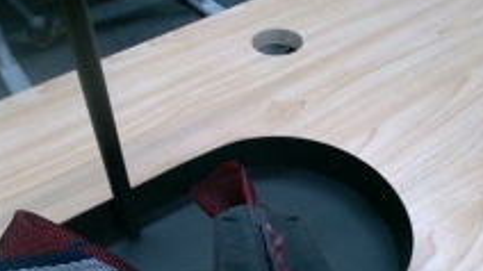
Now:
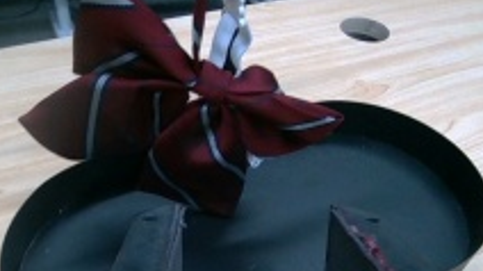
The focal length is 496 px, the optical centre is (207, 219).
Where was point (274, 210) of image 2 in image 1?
[196, 270]
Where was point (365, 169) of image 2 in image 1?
[287, 203]
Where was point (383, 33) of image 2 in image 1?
[297, 41]
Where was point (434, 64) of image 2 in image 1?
[350, 68]
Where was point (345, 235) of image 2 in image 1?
on the gripper
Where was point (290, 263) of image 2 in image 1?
out of view
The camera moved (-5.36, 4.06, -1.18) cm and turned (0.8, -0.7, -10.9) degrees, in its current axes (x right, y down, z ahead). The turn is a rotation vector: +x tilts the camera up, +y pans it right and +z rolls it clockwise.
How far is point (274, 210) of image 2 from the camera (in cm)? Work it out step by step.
In image 1: (196, 270)
Lens distortion: small
Without the rotation = (196, 270) rotated by (-0.8, 0.7, 10.9) degrees = (192, 275)
Disparity in x = 192 - 274 = -82 px
Pixels from centre = 192 - 207 = -15 px
Depth = (focal length × move right - pixels from centre × move ahead) / disparity = (496 × (-5.36) - (-15) × (-1.18)) / (-82) = (-2658.56 - 17.7) / (-82) = -2676.26 / (-82) = 32.6 cm
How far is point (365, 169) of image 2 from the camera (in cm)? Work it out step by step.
In image 1: (287, 203)
Lens distortion: small
Without the rotation = (287, 203) rotated by (-0.8, 0.7, 10.9) degrees = (294, 226)
Disparity in x = 294 - 365 = -71 px
Pixels from centre = 294 - 207 = 87 px
Depth = (focal length × move right - pixels from centre × move ahead) / disparity = (496 × (-5.36) - 87 × (-1.18)) / (-71) = (-2658.56 - (-102.66)) / (-71) = -2555.9 / (-71) = 36.0 cm
